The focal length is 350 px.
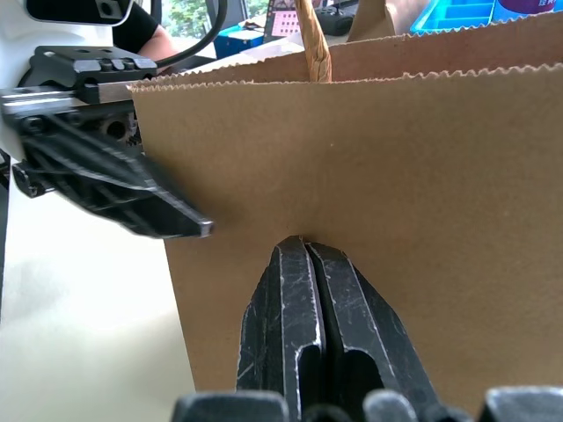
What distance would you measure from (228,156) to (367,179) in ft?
0.127

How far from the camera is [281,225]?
10.0 cm

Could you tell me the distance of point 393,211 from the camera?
8.3 cm

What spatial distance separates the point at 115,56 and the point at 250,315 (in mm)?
131

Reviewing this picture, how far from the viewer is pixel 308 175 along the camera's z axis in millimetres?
90

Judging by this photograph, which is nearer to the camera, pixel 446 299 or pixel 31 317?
pixel 446 299

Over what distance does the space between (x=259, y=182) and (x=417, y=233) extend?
4.3 centimetres

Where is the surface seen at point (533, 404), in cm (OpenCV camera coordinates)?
(3.3, 2.5, 4.5)

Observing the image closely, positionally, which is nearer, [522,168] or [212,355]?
[522,168]

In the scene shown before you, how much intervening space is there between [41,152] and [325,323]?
11.1 centimetres

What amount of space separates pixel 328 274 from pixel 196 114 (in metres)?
0.057

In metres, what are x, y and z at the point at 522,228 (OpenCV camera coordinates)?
(0.054, 0.004, 0.075)

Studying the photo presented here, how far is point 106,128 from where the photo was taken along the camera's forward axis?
0.143 meters

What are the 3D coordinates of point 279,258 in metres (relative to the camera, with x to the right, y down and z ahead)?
(0.001, 0.011, 0.082)

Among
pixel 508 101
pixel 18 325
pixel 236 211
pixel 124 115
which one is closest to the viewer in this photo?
pixel 508 101

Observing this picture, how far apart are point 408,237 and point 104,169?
94 millimetres

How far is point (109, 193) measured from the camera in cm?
11.1

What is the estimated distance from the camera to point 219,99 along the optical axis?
9.1 centimetres

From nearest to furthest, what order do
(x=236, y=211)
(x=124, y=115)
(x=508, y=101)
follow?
(x=508, y=101) < (x=236, y=211) < (x=124, y=115)

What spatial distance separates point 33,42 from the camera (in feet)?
0.466

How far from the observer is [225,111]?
0.091 metres

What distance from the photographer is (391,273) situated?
9.0 centimetres

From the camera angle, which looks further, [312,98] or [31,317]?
[31,317]
